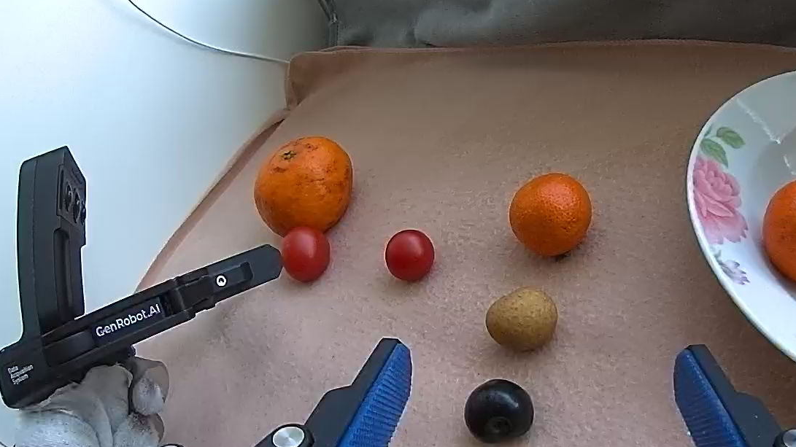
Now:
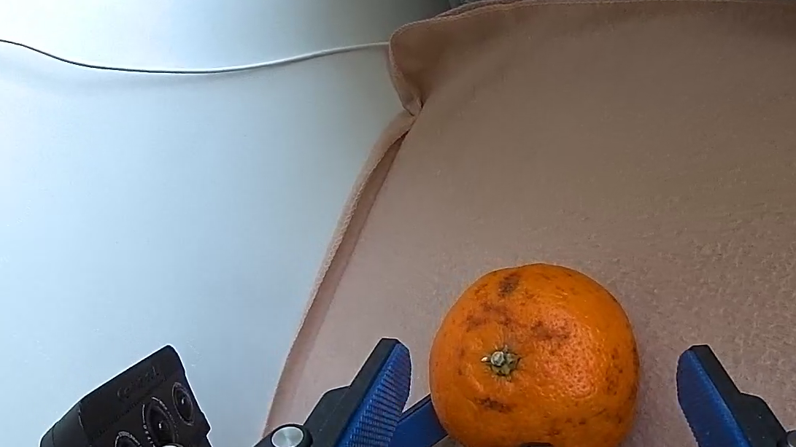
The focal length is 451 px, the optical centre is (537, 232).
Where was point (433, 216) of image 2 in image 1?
hidden
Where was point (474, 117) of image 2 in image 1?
[323, 109]
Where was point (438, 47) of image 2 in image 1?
[315, 70]
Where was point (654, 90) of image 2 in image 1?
[409, 92]
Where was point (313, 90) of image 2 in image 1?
[237, 78]
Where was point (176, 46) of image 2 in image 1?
[179, 19]
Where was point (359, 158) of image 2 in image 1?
[252, 127]
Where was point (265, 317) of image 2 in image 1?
[166, 206]
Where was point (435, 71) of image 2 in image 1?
[310, 85]
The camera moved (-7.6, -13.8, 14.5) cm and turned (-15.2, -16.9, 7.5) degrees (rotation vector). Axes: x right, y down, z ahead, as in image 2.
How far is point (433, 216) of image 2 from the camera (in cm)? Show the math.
Match in image 1: hidden, so can't triangulate
Depth ≈ 23.7 cm
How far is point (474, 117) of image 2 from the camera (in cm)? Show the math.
Match in image 1: (323, 109)
Lens distortion: too large to triangulate
Depth ≈ 24.8 cm
